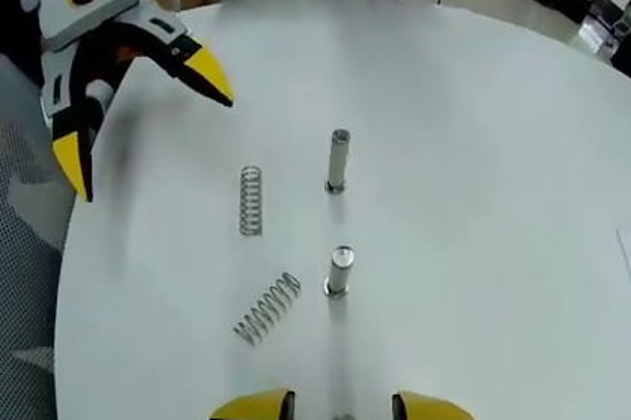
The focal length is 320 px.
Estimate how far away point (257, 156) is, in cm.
25.0
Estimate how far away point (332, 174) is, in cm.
22.4
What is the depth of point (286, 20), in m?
0.343
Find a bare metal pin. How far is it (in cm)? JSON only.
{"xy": [340, 138], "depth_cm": 18.9}
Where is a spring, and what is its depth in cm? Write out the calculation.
Location: (280, 296)
Edge pixels: (244, 338), (295, 279)
Span in pixels = sqrt((295 - 244)^2 + (338 - 279)^2) = 78 px
Actual span: about 5.3 cm
Depth = focal length * actual span / span in pixels = 320 * 5.3 / 78 = 21.7 cm
